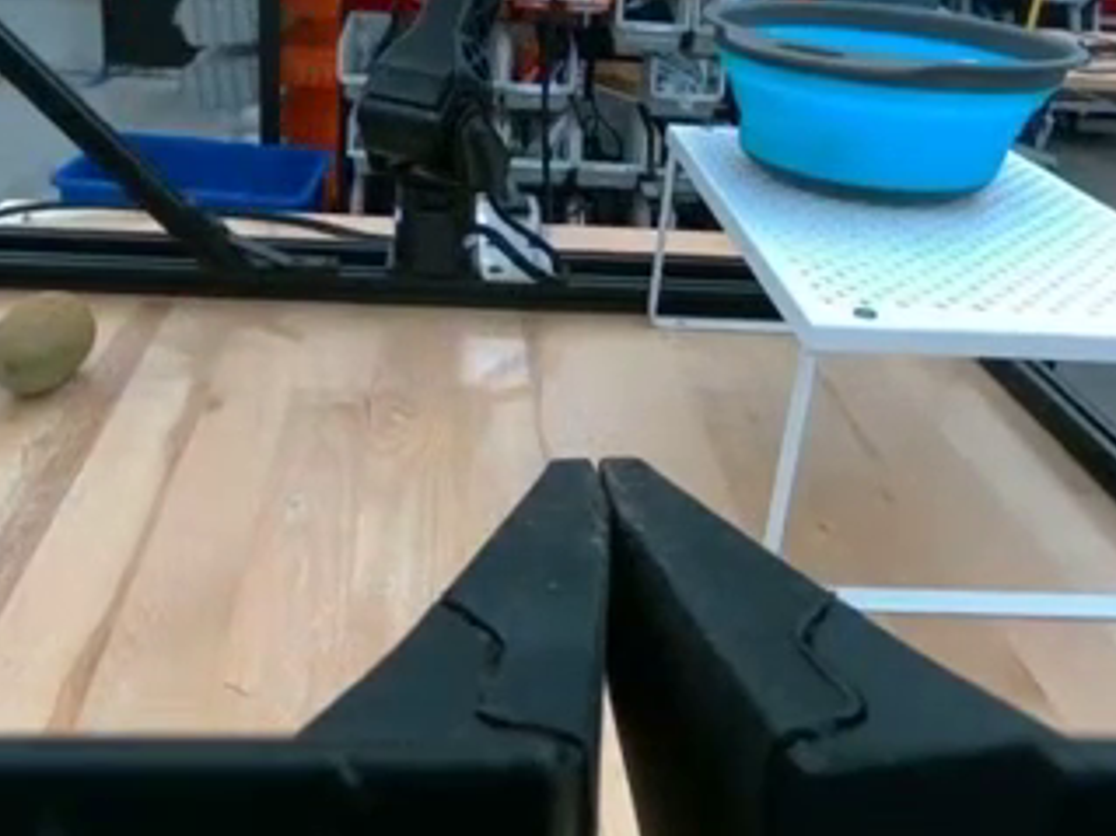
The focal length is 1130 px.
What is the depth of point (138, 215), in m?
0.887
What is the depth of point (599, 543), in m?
0.084
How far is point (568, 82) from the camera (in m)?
2.447
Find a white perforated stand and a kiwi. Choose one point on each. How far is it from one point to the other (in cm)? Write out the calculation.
White perforated stand: pixel (1016, 274), depth ≈ 50.2 cm
Kiwi: pixel (43, 334), depth ≈ 62.5 cm
Difference across the image ≈ 48.2 cm
Depth difference = 62.5 − 50.2 = 12.3 cm
Total distance = √(difference across the image² + depth difference²) = √(48.2² + 12.3²) = 49.7 cm
